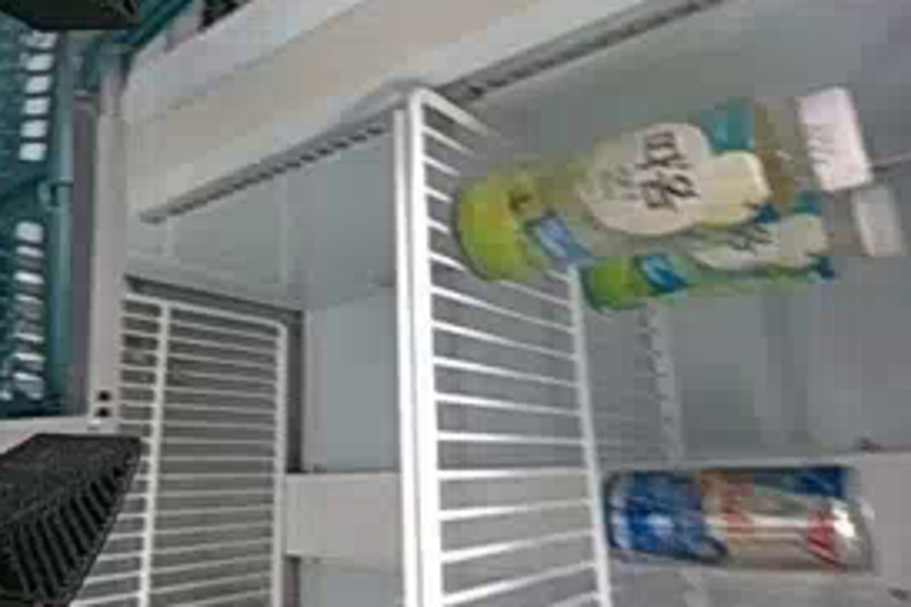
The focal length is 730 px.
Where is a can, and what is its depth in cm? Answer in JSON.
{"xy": [709, 518], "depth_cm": 38.7}
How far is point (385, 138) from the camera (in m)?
0.441
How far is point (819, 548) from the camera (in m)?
0.356
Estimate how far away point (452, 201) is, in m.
0.371
